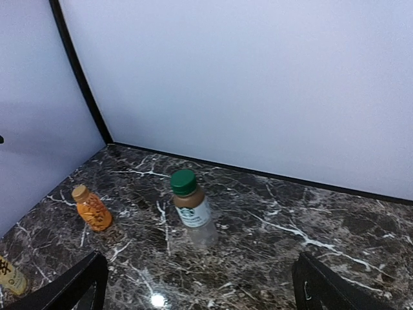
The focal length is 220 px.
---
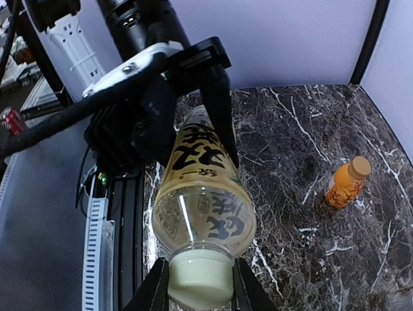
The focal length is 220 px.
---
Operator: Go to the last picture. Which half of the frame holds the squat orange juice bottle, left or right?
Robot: Right
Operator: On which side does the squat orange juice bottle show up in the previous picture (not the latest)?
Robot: Left
